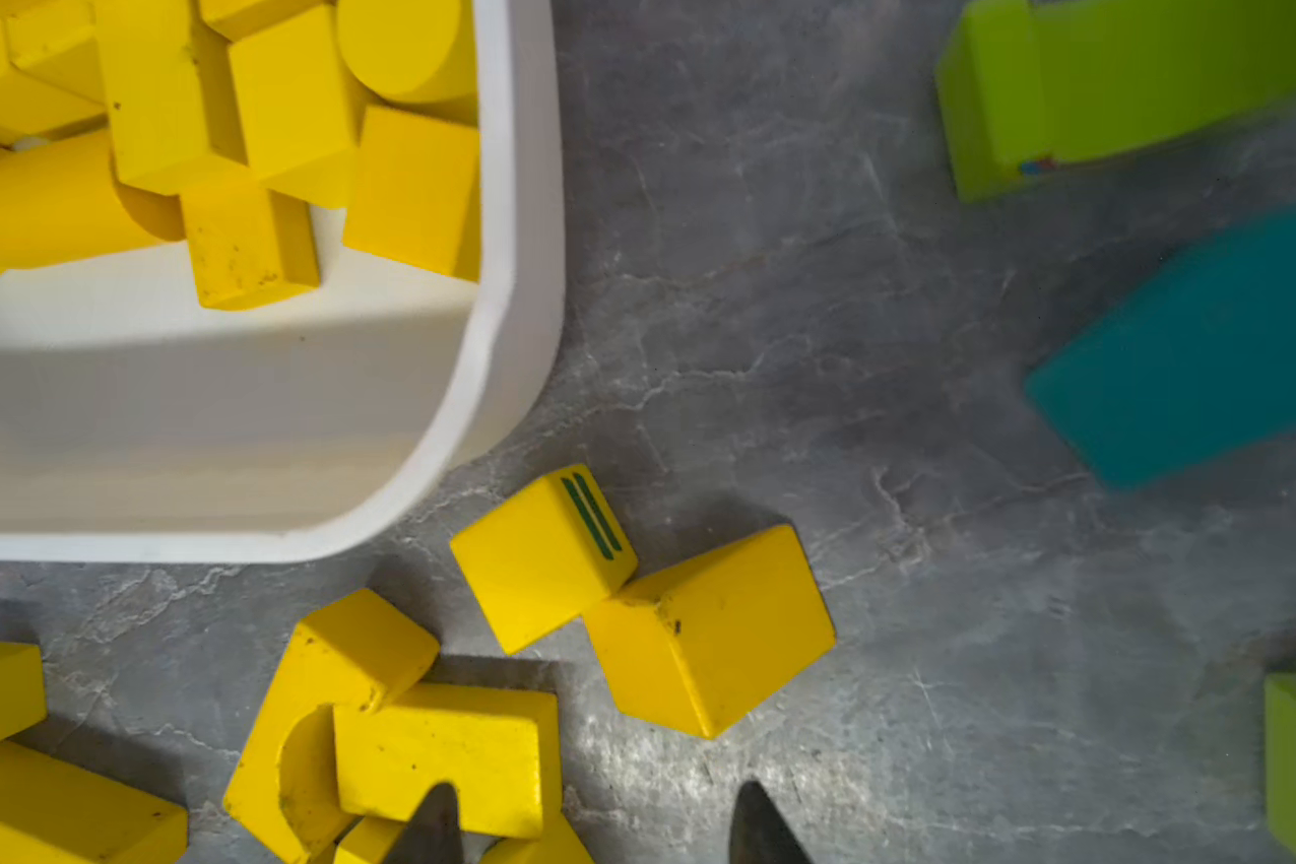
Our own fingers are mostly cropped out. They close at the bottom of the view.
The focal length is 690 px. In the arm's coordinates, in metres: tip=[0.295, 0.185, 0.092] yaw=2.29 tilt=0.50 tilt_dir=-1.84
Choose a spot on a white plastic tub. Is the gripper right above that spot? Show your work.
White plastic tub: pixel (51, 415)
Where the gripper would land: (662, 682)
Offset right in the image ≈ -0.207 m
Offset up in the image ≈ 0.051 m
Image right, in the arm's axes = (cos(yaw), sin(yaw)) = (cos(2.29), sin(2.29)) = (-0.659, 0.752)
Image up, in the arm's axes = (-sin(yaw), cos(yaw)) = (-0.752, -0.659)
Move = offset right × image right + offset up × image up = -0.207 × (-0.659, 0.752) + 0.051 × (-0.752, -0.659) = (0.098, -0.189) m
Goal = tip + move = (0.295, 0.185) + (0.098, -0.189) = (0.393, -0.004) m
Distance to move = √(0.098² + (-0.189)²) = 0.213 m
Lined up (within 0.02 m)? 0.213 ≥ 0.02, so no
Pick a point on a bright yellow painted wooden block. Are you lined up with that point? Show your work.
Bright yellow painted wooden block: pixel (78, 834)
Where the gripper would land: (662, 682)
Offset right in the image ≈ -0.178 m
Offset up in the image ≈ -0.067 m
Image right, in the arm's axes = (cos(yaw), sin(yaw)) = (cos(2.29), sin(2.29)) = (-0.659, 0.752)
Image up, in the arm's axes = (-sin(yaw), cos(yaw)) = (-0.752, -0.659)
Move = offset right × image right + offset up × image up = -0.178 × (-0.659, 0.752) + (-0.067) × (-0.752, -0.659) = (0.168, -0.090) m
Goal = tip + move = (0.295, 0.185) + (0.168, -0.090) = (0.463, 0.095) m
Distance to move = √(0.168² + (-0.090)²) = 0.191 m
Lined up (within 0.02 m)? 0.191 ≥ 0.02, so no
